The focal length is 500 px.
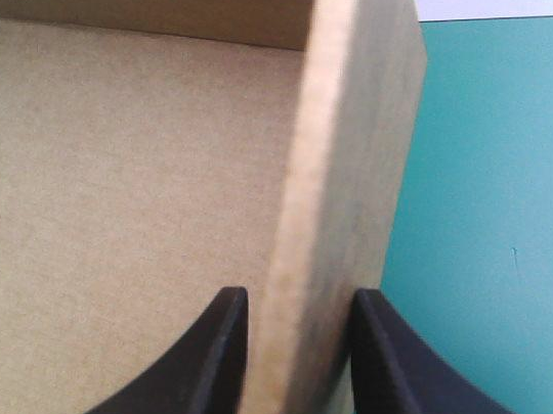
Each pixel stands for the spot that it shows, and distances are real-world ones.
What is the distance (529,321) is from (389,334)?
282 mm

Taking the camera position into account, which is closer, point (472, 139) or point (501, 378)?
point (501, 378)

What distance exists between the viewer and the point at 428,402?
74 millimetres

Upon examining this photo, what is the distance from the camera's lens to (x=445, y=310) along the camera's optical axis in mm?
360

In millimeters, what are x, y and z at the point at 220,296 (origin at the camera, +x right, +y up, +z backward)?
(-12, -20, -112)

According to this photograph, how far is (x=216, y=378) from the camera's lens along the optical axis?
0.084 metres

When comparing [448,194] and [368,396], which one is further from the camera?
[448,194]

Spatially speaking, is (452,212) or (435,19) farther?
(435,19)

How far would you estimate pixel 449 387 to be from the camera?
0.258 ft

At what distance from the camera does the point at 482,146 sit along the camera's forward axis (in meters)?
0.399

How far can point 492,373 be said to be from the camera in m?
0.329

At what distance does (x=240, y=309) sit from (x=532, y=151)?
0.344 meters

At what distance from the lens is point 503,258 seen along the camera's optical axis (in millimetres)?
356

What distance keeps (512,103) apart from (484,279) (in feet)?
0.489

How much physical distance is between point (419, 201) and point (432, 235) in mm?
32

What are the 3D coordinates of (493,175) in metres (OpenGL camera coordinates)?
(0.167, 0.024, -0.385)

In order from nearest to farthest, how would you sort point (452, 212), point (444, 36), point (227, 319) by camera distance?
point (227, 319), point (452, 212), point (444, 36)

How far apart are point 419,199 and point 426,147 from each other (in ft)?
0.161

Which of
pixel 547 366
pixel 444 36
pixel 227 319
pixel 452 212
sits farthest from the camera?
pixel 444 36

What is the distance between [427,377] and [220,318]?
4.1cm

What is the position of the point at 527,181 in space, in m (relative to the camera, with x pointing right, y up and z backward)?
(0.186, 0.019, -0.371)

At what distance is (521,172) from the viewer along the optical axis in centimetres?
37.6

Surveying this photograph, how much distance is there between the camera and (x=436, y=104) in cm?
43.7
